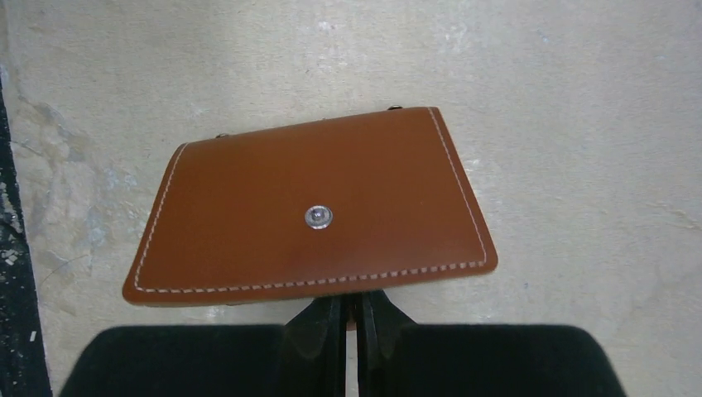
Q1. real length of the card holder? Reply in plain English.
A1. About 3.9 in, I think.

